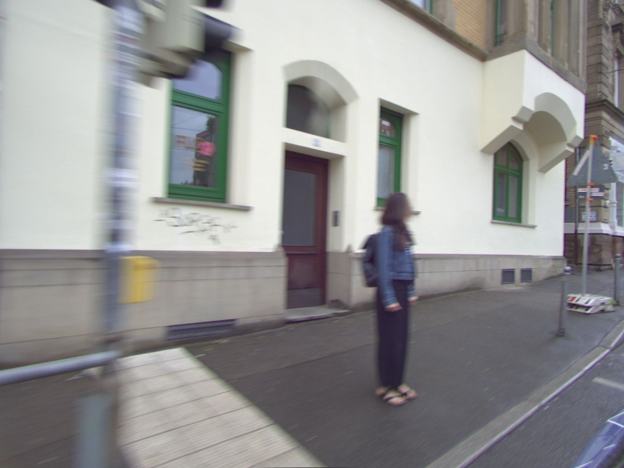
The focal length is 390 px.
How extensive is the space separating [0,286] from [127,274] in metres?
1.00

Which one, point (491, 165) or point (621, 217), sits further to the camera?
point (621, 217)

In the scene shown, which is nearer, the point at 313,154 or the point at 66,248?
the point at 66,248

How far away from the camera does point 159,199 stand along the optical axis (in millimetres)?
4070

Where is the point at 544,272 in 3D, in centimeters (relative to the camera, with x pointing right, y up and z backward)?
(601, -96, -1007)

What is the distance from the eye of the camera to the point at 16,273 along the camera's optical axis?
3.30 metres

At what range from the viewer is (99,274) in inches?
145

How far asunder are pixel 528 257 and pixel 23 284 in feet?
32.5

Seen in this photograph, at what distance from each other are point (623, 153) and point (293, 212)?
12328 millimetres

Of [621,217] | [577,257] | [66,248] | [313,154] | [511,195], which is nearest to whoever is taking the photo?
[66,248]

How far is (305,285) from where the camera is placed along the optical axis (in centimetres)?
593

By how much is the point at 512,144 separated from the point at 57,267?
10.0 meters

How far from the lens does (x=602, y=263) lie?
12983 mm

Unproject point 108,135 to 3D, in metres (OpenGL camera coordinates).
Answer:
(-2.03, 0.95, -3.84)

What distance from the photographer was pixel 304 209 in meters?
7.16

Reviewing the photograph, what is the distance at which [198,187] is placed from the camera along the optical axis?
4.72m

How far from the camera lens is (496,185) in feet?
30.8

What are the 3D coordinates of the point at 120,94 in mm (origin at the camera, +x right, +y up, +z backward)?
(-818, 574, -1642)

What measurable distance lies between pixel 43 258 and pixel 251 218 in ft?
7.17

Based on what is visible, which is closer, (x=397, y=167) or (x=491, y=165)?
(x=397, y=167)

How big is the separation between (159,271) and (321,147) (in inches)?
114

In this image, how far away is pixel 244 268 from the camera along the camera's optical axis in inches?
184

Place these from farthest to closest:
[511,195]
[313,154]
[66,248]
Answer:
[511,195]
[313,154]
[66,248]
